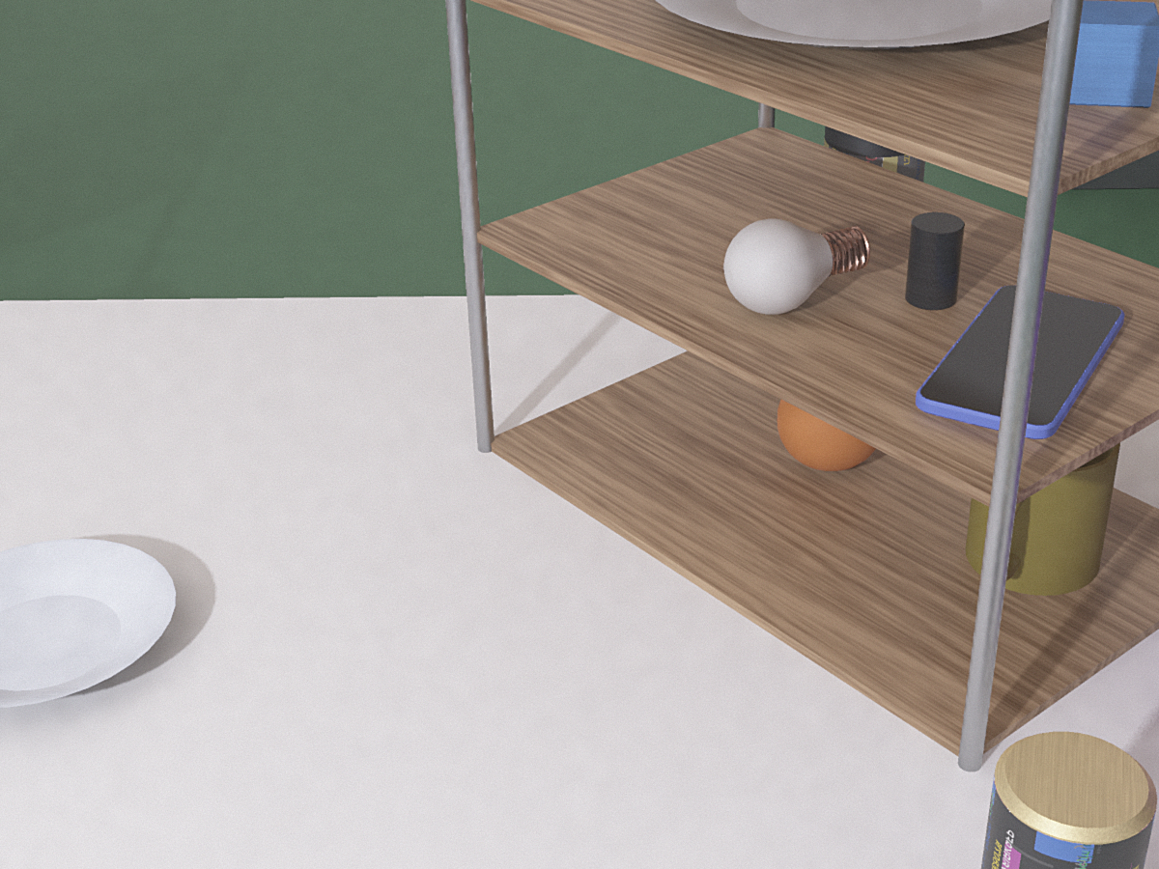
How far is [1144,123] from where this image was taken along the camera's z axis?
757 millimetres

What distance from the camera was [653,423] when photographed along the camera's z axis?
116.3 cm

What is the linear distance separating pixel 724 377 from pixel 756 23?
379 mm

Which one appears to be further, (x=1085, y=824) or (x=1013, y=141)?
(x=1013, y=141)

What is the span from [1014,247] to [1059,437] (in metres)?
0.23

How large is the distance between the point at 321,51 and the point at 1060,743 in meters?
4.19

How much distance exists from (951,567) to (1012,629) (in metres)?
0.07

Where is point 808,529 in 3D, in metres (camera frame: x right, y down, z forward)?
(0.147, 0.061, 1.046)

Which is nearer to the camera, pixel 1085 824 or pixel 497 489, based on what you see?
pixel 1085 824

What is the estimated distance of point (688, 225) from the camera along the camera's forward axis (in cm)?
106.2

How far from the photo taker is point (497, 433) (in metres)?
1.17

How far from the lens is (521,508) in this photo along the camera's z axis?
1088 millimetres

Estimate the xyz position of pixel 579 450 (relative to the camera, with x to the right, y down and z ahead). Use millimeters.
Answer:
(0, 11, 1135)

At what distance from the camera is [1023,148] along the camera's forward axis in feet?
2.41

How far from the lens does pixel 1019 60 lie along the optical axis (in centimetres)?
83.6

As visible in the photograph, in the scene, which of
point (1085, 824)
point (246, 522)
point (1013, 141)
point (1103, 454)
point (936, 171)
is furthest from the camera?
point (936, 171)

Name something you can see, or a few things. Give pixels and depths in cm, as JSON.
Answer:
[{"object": "cylinder", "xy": [934, 261], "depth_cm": 93.4}, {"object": "bulb", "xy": [788, 263], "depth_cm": 91.7}]

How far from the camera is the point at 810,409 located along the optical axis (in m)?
0.87
